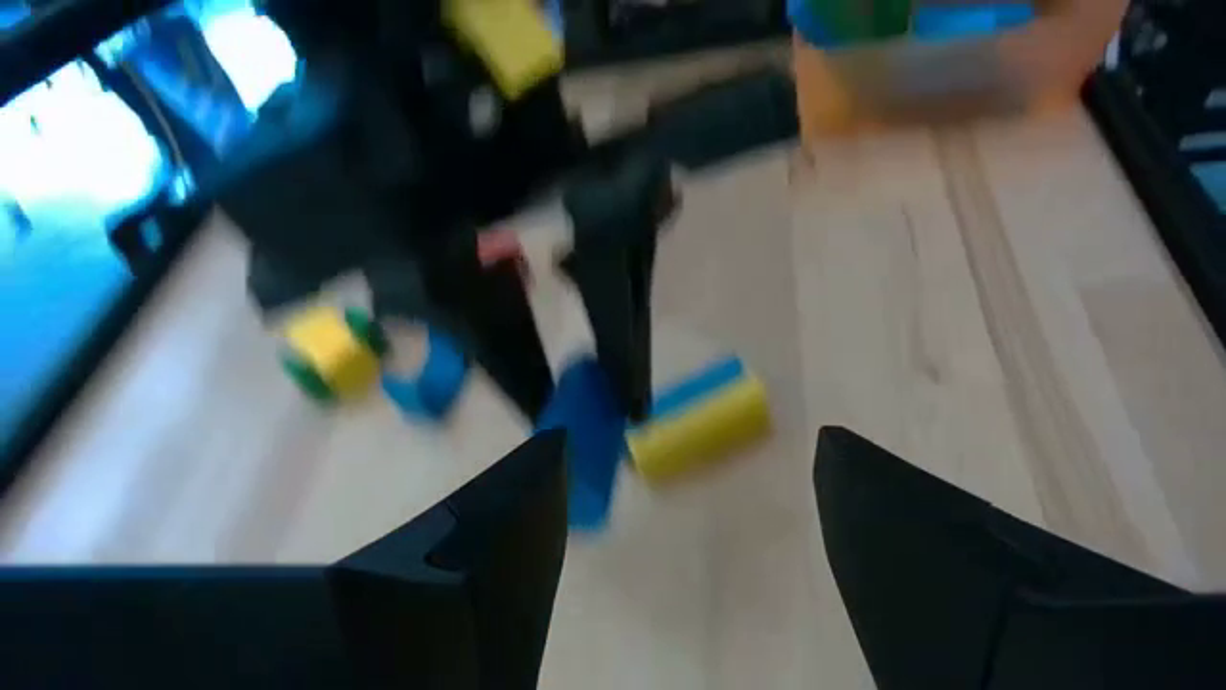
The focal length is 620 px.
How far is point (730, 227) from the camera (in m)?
0.410
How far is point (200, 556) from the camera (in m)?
0.352
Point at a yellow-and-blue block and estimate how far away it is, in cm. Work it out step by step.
Location: (709, 418)
Edges: (677, 384), (717, 459)
Size in the image = sqrt((717 - 677)^2 + (459 - 384)^2) = 85 px
Real size: about 4.3 cm
Depth = focal length * real size / size in the image = 620 * 4.3 / 85 = 31.4 cm
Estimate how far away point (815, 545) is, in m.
0.277
